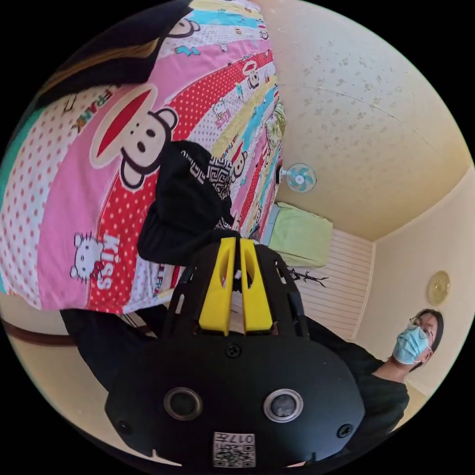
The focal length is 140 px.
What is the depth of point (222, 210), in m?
0.55
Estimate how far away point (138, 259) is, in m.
0.25
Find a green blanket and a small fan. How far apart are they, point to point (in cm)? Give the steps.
Green blanket: at (302, 238), depth: about 219.7 cm
Small fan: at (301, 178), depth: about 129.2 cm
Difference across the image: about 72.0 cm
Depth difference = 219.7 - 129.2 = 90.5 cm
Distance = sqrt(difference across the image^2 + depth difference^2) = sqrt(72.0^2 + 90.5^2) = 115.6 cm
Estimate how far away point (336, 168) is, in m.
1.20
